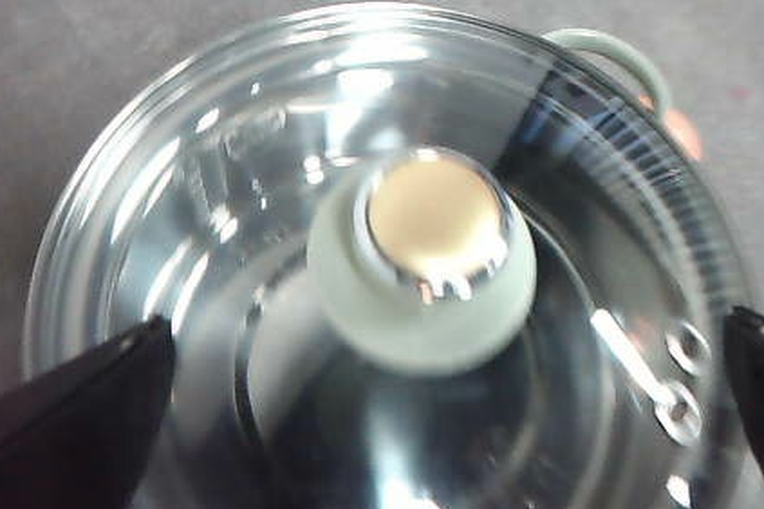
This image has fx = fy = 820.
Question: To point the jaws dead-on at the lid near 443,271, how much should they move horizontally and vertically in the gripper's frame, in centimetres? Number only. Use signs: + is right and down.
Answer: -0.2, 3.4

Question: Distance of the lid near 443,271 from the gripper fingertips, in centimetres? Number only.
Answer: 9.5

